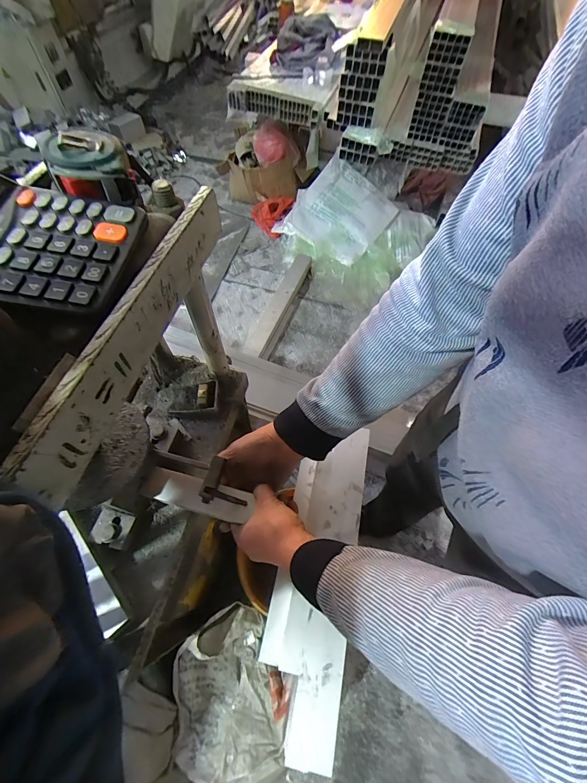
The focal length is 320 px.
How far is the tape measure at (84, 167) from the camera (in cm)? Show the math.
Endpoints: (39, 142), (141, 203)
Real span ~ 10.5 cm
Span in pixels = sqrt((141 - 39)**2 + (203 - 142)**2) = 119 px
Distance = focal length * real span / span in pixels = 320 * 10.5 / 119 = 28.2 cm
